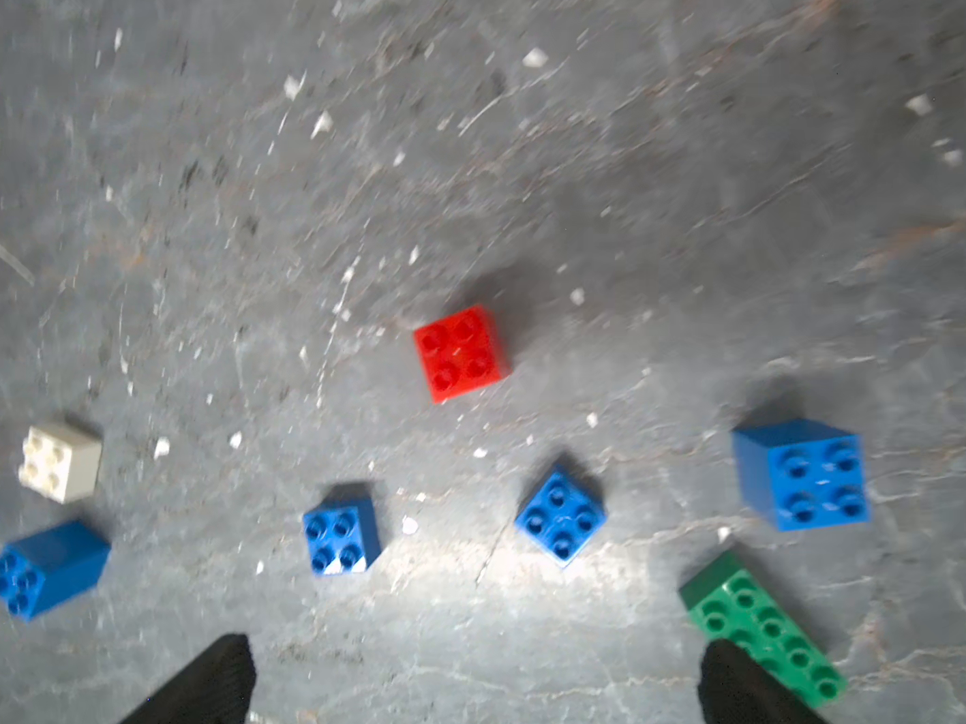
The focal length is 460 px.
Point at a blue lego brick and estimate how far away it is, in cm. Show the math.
Pixel: (49, 564)
Edge pixels: (31, 535), (65, 601)
Size in pixels = sqrt((65 - 31)^2 + (601 - 535)^2) = 74 px
Actual size: about 4.1 cm
Depth = focal length * actual size / size in pixels = 460 * 4.1 / 74 = 25.5 cm
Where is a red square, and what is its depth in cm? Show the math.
Pixel: (462, 354)
Edge pixels: (423, 367), (497, 339)
Size in pixels = sqrt((497 - 423)^2 + (367 - 339)^2) = 79 px
Actual size: about 3.4 cm
Depth = focal length * actual size / size in pixels = 460 * 3.4 / 79 = 19.8 cm
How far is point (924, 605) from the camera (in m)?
0.21
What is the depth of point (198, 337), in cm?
26.4
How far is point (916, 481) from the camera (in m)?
0.20
